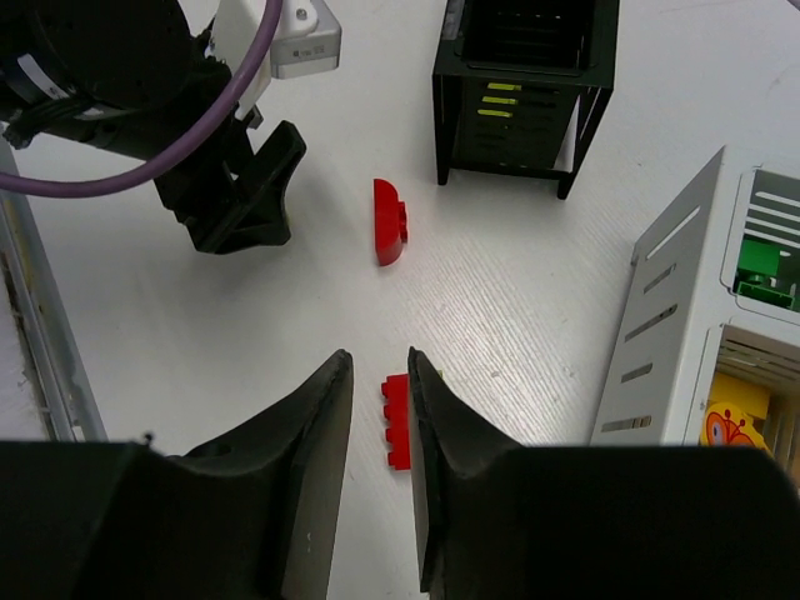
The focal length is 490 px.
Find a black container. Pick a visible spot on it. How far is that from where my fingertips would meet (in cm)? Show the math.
Where the fingertips would meet: pixel (379, 361), depth ~ 14.9 cm
Black container: pixel (554, 78), depth ~ 28.7 cm
Forward = object depth - fingertip depth = 28.7 - 14.9 = 13.8 cm
Right of the fingertips ~ 9.7 cm
Down from the fingertips ~ -15.2 cm
Total distance = sqrt(forward**2 + right**2 + down**2) = sqrt(13.8**2 + 9.7**2 + (-15.2)**2) = 22.7 cm
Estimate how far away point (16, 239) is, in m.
0.451
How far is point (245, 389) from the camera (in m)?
0.383
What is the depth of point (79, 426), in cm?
38.9
